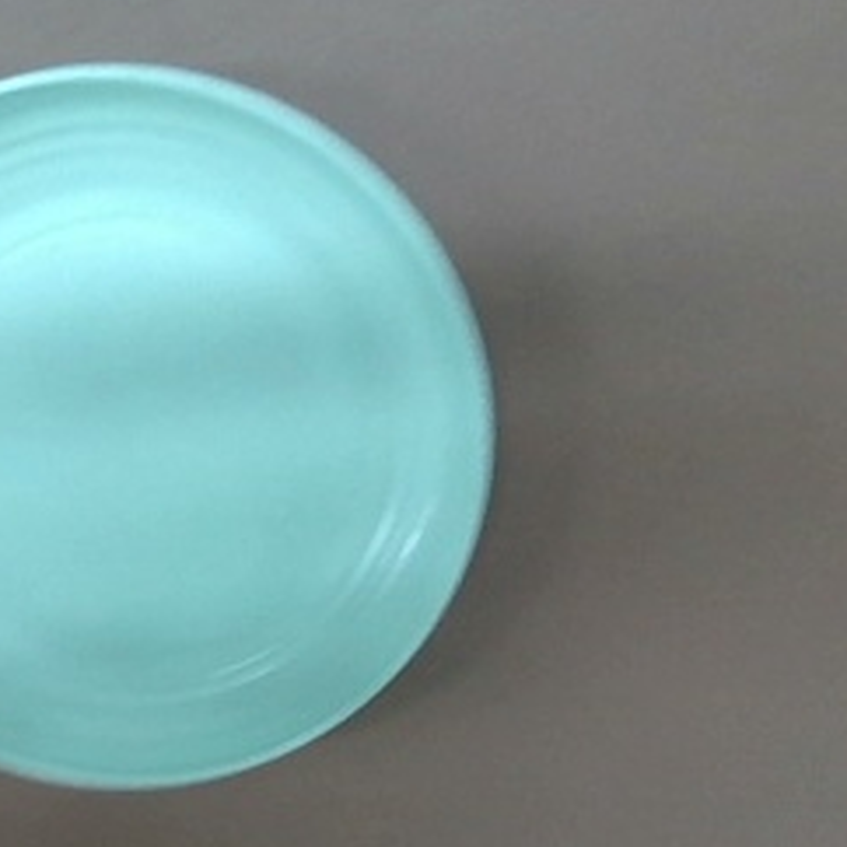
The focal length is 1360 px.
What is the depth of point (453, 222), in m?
0.37
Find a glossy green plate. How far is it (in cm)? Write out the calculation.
Location: (120, 383)
Edges: (119, 68), (119, 785)
Span in pixels = 785 - 68 = 717 px
Physical span ~ 19.5 cm
Distance = focal length * physical span / span in pixels = 1360 * 19.5 / 717 = 37.0 cm
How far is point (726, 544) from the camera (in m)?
0.40
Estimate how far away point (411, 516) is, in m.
0.38
